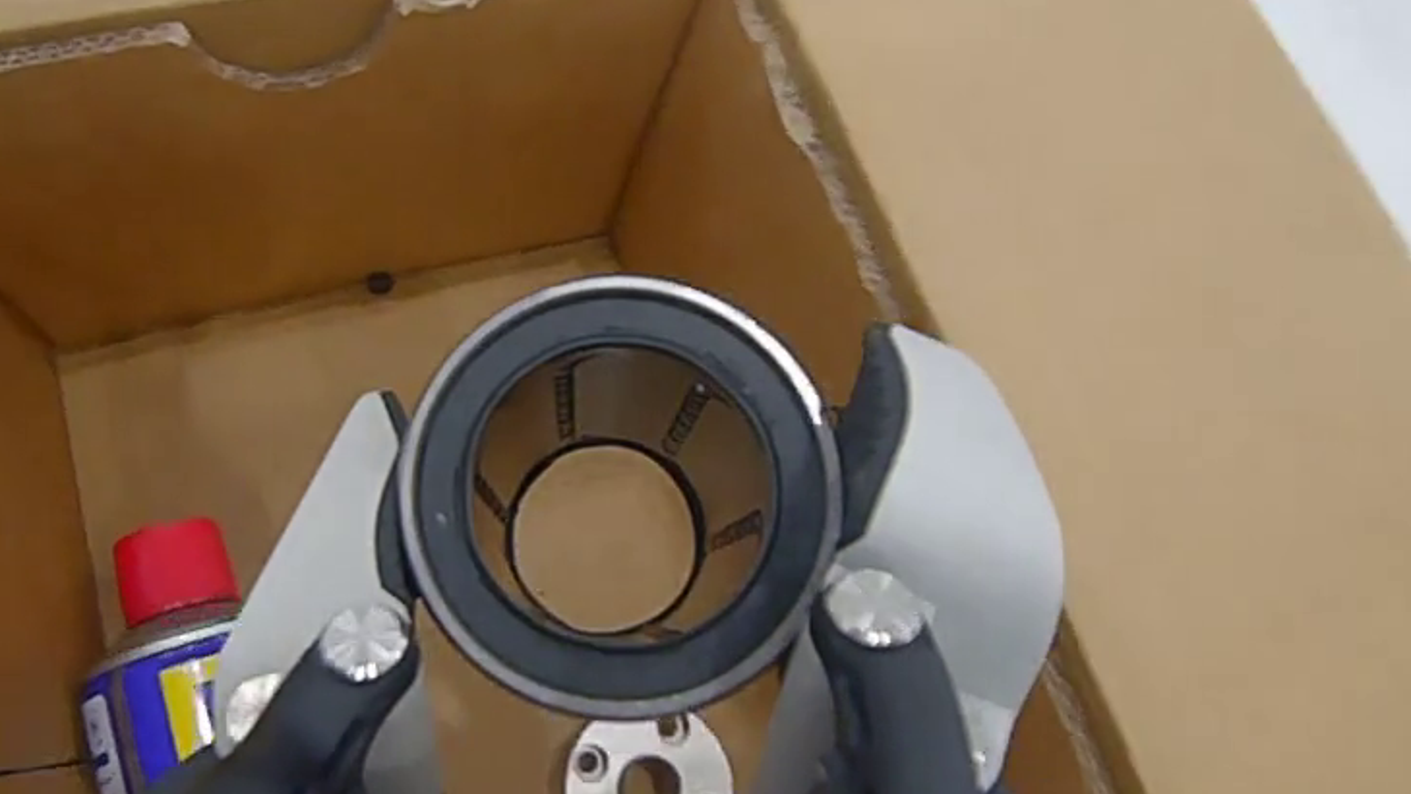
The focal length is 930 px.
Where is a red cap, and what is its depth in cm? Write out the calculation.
Pixel: (171, 566)
Edges: (117, 580), (228, 554)
Size in pixels = √((228 − 117)² + (580 − 554)²) = 114 px
Real size ≈ 3.2 cm
Distance from the camera = focal length × real size / size in pixels = 930 × 3.2 / 114 = 26.1 cm
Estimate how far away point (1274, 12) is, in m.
1.49
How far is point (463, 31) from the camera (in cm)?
24.1
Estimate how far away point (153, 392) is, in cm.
33.0
